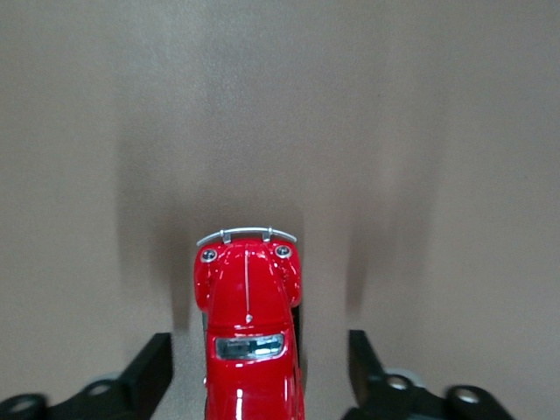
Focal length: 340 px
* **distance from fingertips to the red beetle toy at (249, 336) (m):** 0.043
